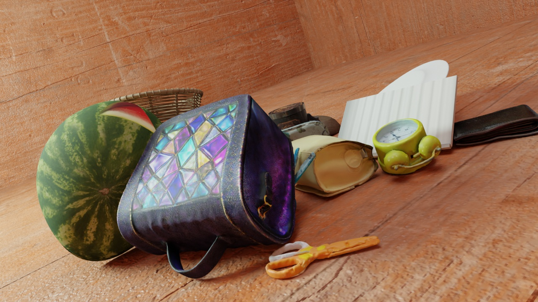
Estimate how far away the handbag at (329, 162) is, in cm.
61.0
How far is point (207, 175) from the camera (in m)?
0.449
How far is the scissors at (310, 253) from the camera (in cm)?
42.0
